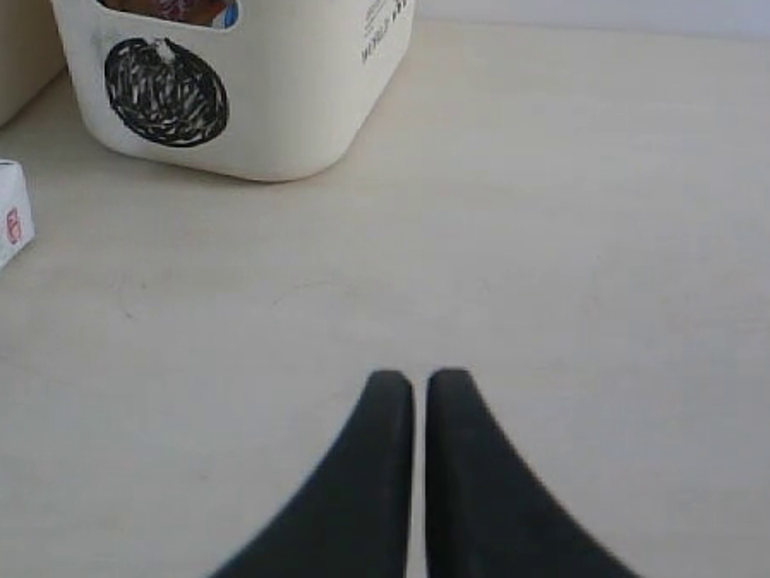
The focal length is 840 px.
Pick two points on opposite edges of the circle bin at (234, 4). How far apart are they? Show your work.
Real span ≈ 21.3 cm
Edges: (54, 4), (414, 4)
Span in pixels = 414 - 54 = 360 px
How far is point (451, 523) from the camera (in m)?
0.080
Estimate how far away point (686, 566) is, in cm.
29.6
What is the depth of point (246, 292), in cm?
39.2
